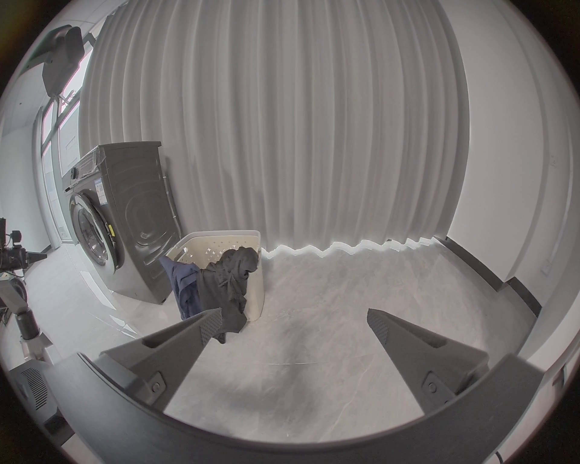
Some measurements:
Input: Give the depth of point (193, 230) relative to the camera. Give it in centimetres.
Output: Estimated at 108.5 centimetres.
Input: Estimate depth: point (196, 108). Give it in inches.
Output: Approximately 27.4 inches.
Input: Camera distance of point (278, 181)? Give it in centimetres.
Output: It's about 94.9 centimetres away.
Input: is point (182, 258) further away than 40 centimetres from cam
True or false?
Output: True
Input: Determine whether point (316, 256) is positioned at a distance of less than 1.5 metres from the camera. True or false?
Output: True
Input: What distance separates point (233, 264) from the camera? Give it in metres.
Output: I'd estimate 0.432 metres.
